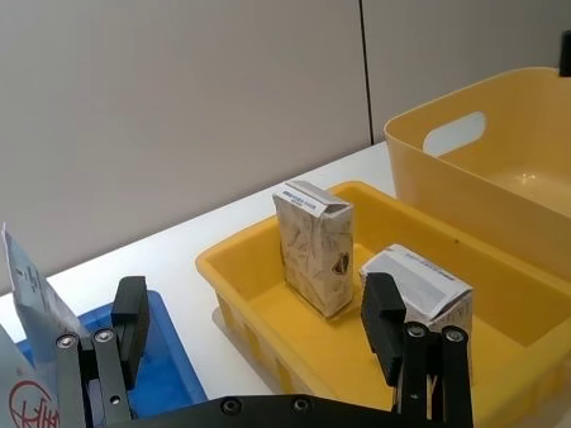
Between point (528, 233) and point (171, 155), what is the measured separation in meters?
0.381

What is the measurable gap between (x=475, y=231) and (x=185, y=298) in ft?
0.888

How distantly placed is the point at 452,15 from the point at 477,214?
1.263ft

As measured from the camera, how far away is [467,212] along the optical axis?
404 mm

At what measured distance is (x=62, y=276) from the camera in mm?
568

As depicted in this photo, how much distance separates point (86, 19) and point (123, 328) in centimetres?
42.5

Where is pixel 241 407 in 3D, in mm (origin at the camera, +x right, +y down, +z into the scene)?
(-10, 43, 110)

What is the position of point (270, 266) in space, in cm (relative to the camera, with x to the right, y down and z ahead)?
(-1.4, 4.8, 45.4)

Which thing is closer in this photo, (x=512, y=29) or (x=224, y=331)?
(x=224, y=331)

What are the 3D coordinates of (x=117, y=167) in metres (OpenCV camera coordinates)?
(-0.191, -0.052, 0.555)

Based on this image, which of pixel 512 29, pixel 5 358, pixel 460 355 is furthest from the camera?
pixel 512 29

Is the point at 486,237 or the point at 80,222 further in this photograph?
the point at 80,222

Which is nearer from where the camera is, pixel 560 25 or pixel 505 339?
pixel 505 339

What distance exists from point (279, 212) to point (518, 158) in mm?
306

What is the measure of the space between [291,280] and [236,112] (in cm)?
23.5

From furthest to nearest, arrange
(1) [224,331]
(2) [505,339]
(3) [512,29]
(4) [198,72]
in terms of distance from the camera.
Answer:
1. (3) [512,29]
2. (4) [198,72]
3. (1) [224,331]
4. (2) [505,339]

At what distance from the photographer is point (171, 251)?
1.868 feet

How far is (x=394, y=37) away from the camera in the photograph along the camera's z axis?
0.650 meters

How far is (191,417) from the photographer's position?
10.7 cm

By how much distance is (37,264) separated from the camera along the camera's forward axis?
1.837ft

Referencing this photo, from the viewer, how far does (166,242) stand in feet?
1.929

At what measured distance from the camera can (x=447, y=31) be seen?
683 millimetres

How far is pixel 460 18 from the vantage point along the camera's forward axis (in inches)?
26.90
